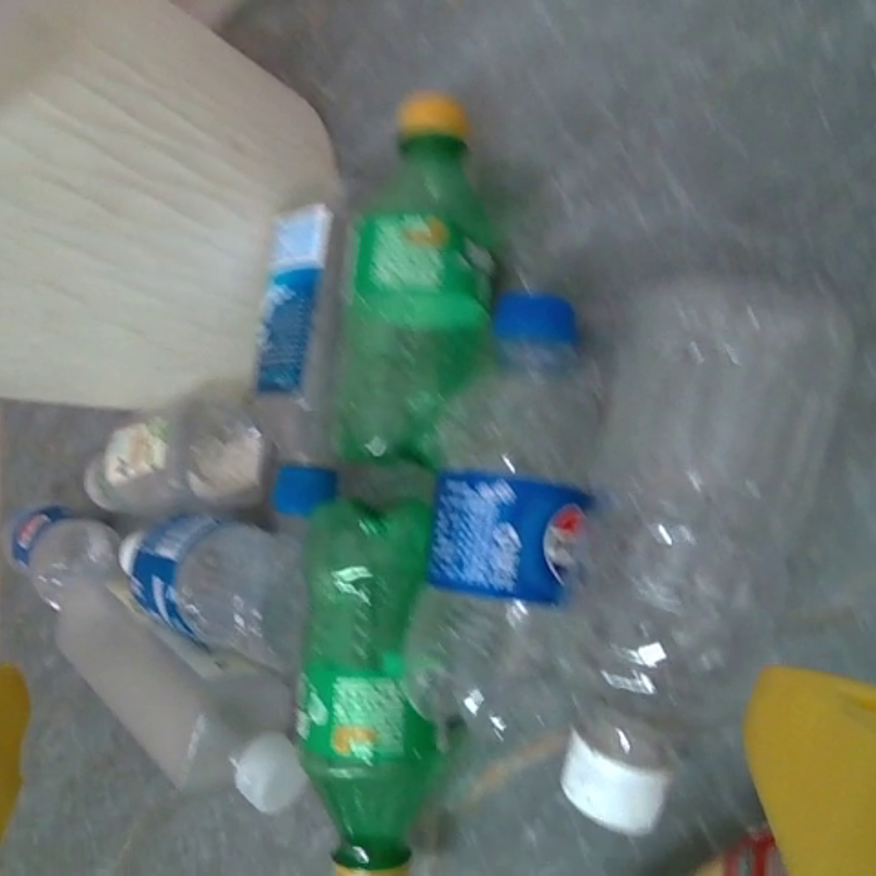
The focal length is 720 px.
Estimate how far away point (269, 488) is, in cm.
40.5
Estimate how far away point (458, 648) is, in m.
0.241
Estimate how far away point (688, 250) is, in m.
0.262
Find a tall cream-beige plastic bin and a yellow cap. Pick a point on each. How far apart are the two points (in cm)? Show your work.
Tall cream-beige plastic bin: at (61, 247), depth ~ 29.6 cm
Yellow cap: at (426, 110), depth ~ 30.5 cm
Difference across the image ~ 16.4 cm
Depth difference = 30.5 - 29.6 = 0.9 cm
Straight-line distance = sqrt(difference across the image**2 + depth difference**2) = sqrt(16.4**2 + 0.9**2) = 16.4 cm
